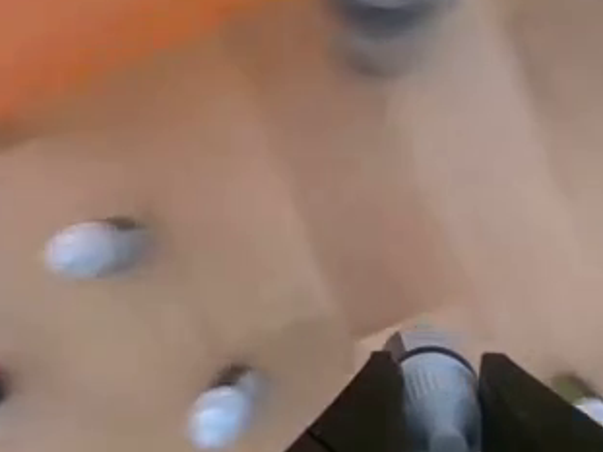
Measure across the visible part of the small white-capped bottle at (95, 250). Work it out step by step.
Real size ≈ 1.7 cm
Edge pixels: (91, 222), (100, 276)
Size in pixels = √((100 − 91)² + (276 − 222)²) = 55 px
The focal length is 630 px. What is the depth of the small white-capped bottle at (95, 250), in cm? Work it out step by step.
Distance from the camera = focal length × real size / size in pixels = 630 × 1.7 / 55 = 19.5 cm
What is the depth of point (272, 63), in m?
0.223
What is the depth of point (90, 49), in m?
0.220
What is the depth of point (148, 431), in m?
0.244
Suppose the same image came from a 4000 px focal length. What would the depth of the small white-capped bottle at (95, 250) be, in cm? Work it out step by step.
Distance from the camera = focal length × real size / size in pixels = 4000 × 1.7 / 55 = 123.6 cm
